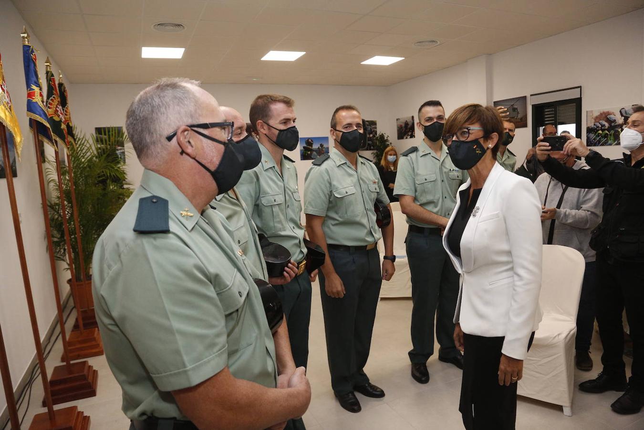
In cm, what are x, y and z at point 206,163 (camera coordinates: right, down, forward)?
(-28, -13, 103)

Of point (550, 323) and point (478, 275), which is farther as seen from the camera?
point (550, 323)

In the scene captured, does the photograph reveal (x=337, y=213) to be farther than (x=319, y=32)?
No

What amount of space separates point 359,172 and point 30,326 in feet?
9.87

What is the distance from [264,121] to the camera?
2.45 meters

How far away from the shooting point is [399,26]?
220 inches

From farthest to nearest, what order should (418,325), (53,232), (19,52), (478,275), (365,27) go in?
(365,27) > (53,232) > (19,52) > (418,325) > (478,275)

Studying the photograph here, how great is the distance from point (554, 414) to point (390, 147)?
664 centimetres

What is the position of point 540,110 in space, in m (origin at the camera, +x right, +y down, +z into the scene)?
(3.50, -1.68, 6.77)

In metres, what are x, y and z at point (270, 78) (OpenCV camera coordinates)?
(-1.08, -2.88, 8.90)

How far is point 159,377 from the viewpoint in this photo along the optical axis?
2.83ft

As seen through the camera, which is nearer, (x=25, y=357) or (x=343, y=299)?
(x=343, y=299)

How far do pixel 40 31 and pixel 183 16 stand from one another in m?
1.76

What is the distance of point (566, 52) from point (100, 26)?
6311mm

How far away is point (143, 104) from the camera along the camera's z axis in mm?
987

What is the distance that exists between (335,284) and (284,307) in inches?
17.2

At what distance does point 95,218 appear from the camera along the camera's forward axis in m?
4.63

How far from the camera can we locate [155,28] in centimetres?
509

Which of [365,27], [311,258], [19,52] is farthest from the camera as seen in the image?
[365,27]

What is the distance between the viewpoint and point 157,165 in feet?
3.24

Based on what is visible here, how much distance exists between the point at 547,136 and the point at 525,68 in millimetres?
5181

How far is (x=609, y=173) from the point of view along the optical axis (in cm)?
242

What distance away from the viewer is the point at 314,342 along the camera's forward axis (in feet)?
12.3
